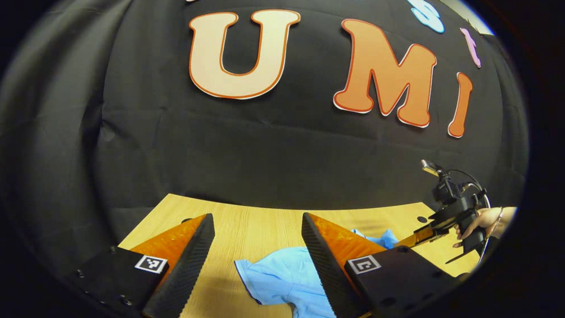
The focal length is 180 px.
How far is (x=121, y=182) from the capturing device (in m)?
0.455

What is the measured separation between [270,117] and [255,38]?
252mm

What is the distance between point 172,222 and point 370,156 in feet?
2.091

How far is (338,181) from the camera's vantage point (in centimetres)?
56.3

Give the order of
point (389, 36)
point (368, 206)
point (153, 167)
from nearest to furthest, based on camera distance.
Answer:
1. point (389, 36)
2. point (153, 167)
3. point (368, 206)

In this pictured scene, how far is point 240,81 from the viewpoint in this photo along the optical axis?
16.36 inches

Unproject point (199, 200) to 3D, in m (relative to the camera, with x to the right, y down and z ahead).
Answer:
(-0.281, 0.168, 0.561)

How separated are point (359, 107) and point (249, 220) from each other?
1.609 ft

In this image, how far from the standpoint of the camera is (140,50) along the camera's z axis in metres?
0.332

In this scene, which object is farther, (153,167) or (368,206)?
(368,206)

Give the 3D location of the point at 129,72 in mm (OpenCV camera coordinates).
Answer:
(-474, -301, 349)

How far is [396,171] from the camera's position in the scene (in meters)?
0.564

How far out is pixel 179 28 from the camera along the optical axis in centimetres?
33.3

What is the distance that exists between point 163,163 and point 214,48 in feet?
1.430

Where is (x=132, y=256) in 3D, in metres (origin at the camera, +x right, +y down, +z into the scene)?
(-0.079, 0.065, 0.060)

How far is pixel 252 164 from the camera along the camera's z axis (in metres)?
0.525

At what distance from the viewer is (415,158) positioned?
54.0cm

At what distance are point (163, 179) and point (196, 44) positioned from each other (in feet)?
1.661

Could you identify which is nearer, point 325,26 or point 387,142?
point 325,26

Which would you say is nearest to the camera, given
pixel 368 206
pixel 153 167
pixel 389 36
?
pixel 389 36

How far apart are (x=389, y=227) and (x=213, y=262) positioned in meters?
0.566

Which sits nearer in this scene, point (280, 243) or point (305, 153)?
point (280, 243)

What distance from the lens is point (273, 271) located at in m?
0.335
